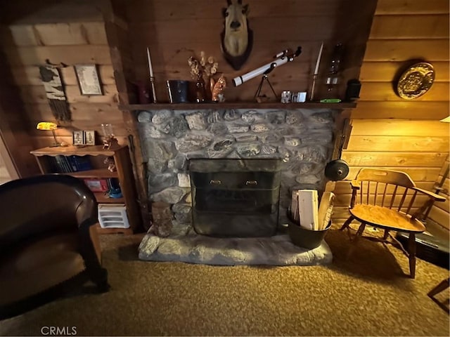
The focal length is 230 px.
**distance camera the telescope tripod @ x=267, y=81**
The telescope tripod @ x=267, y=81 has a depth from the camera of 2.24 m.

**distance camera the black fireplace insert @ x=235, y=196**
The black fireplace insert @ x=235, y=196 has a depth from the camera of 2.41 m.

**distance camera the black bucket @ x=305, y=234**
The black bucket @ x=305, y=234 has a depth from the camera of 2.22 m.

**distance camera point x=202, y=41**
Point x=202, y=41 has a depth from the camera of 2.25 m.

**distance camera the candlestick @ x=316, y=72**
The candlestick @ x=316, y=72 has a depth from the camera of 2.09 m.

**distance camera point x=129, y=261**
Point x=129, y=261 has a depth from the camera of 2.27 m.

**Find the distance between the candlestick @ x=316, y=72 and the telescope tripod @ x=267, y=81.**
Going straight from the candlestick @ x=316, y=72 to the telescope tripod @ x=267, y=81 covers 0.44 m.

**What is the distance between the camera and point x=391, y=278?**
The picture puts point x=391, y=278 at a depth of 2.06 m.

